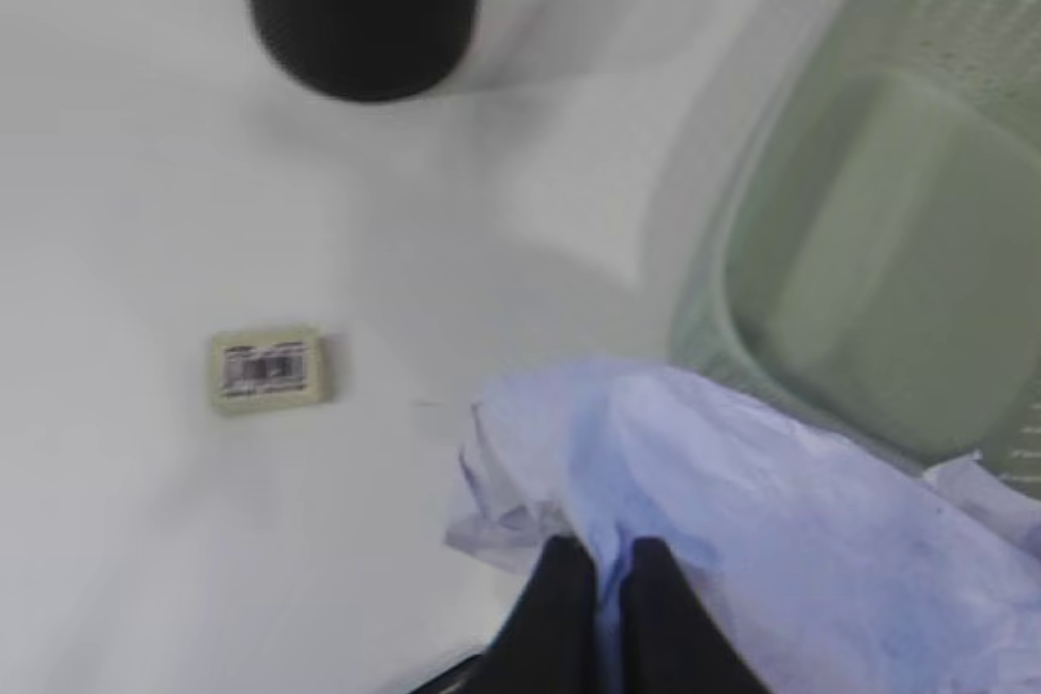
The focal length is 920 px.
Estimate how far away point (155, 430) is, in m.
0.284
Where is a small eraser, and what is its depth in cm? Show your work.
Pixel: (261, 369)
Endpoints: (263, 332), (271, 409)
Size in the image = sqrt((271 - 263)**2 + (409 - 332)**2) = 77 px
Actual size ~ 2.4 cm
Depth = focal length * actual size / size in the image = 920 * 2.4 / 77 = 28.7 cm
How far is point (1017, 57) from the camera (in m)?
0.354
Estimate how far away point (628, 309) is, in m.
0.328
